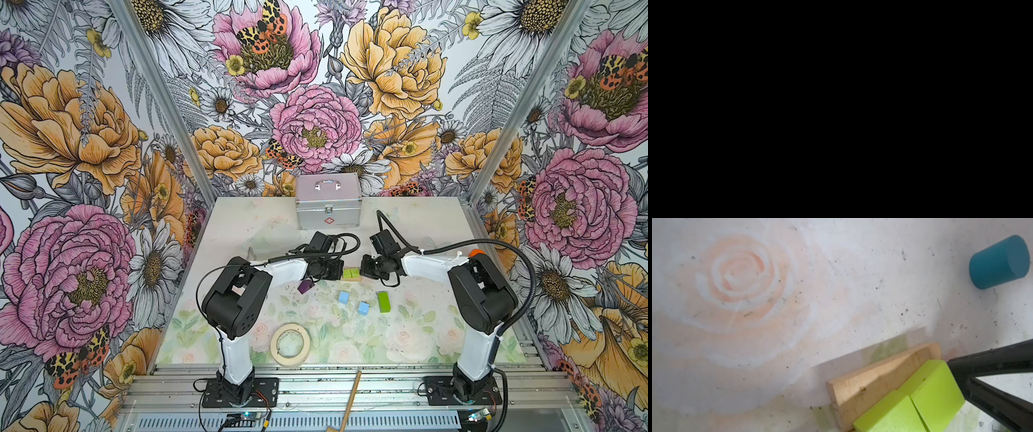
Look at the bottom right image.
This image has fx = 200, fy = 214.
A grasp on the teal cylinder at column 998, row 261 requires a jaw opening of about 2.8 cm.
